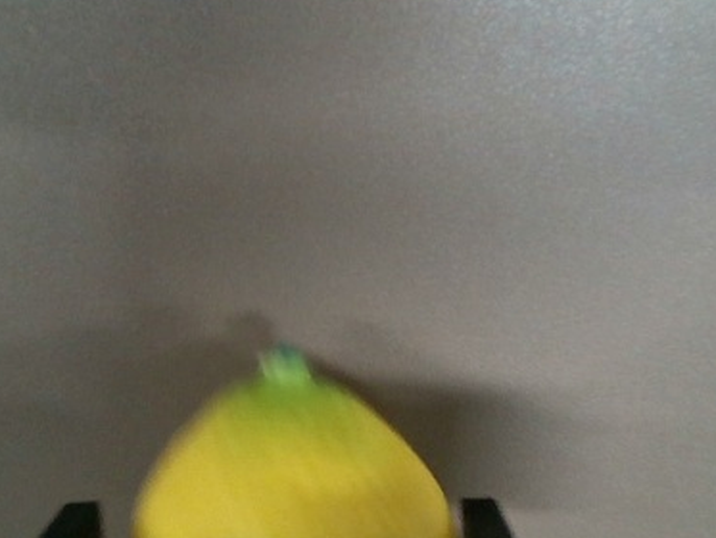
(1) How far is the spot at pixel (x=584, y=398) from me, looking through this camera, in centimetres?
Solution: 15.5 centimetres
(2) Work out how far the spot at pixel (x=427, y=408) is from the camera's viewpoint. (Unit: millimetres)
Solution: 155 millimetres
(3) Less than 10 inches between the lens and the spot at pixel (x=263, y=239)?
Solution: Yep
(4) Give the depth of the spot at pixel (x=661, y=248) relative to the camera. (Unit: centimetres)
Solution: 14.5 centimetres
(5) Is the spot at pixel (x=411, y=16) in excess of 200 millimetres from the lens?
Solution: Nope
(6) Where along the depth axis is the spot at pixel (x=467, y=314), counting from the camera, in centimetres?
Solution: 14.8 centimetres
